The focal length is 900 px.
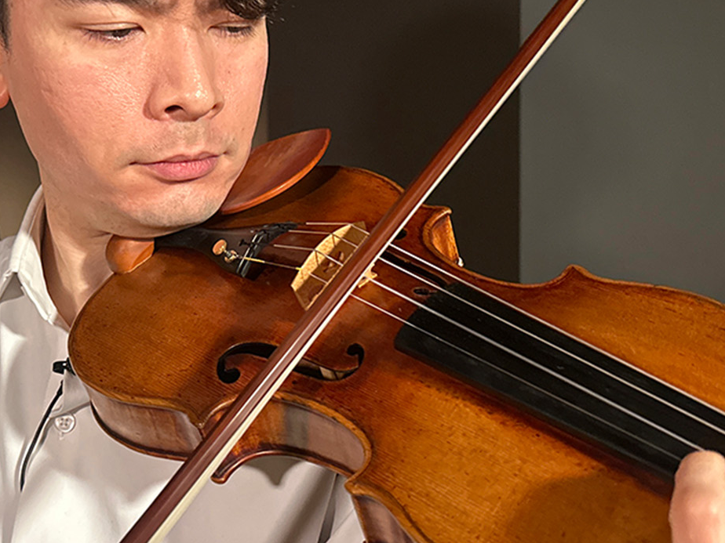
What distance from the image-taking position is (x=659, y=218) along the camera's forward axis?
1308 mm

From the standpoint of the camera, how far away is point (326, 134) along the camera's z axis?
91cm

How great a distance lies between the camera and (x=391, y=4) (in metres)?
1.45

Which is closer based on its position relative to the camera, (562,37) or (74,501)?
(74,501)

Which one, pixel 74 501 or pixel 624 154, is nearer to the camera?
pixel 74 501

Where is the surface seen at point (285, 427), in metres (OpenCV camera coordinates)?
(-0.06, 0.12, 0.68)

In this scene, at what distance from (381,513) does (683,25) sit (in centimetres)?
99

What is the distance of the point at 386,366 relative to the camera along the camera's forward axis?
2.15 ft

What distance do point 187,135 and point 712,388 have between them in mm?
460

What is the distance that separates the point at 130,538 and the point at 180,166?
15.4 inches

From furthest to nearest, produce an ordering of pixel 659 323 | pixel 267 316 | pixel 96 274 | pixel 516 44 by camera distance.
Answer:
pixel 516 44
pixel 96 274
pixel 267 316
pixel 659 323

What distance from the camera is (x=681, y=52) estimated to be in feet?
4.30

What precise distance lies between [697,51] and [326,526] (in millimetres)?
868

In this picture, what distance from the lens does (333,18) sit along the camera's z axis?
1563 mm

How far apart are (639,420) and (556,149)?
79 centimetres

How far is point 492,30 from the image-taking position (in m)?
1.29

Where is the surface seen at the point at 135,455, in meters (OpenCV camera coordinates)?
(-0.22, 0.18, 0.88)

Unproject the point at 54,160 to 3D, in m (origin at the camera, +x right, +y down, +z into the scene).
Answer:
(-0.29, -0.11, 0.82)

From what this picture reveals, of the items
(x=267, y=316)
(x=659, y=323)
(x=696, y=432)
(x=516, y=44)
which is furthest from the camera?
(x=516, y=44)

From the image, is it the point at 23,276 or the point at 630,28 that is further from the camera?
the point at 630,28

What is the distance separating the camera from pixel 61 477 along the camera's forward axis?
2.86 ft

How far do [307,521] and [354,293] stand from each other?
0.25 meters

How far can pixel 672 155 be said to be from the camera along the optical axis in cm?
131
